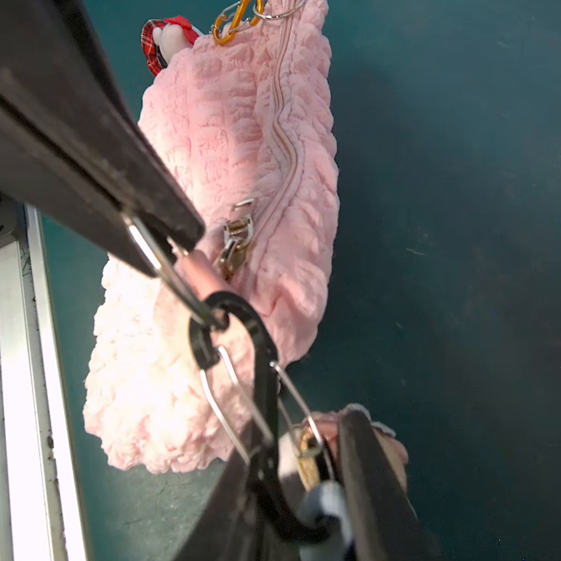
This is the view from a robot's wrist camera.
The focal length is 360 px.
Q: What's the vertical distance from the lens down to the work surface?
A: The camera is at 245 mm.
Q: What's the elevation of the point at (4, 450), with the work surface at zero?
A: It's 0 mm up.
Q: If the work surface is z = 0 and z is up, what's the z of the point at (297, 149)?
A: Its height is 112 mm.
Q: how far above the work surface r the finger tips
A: The tips are 138 mm up.
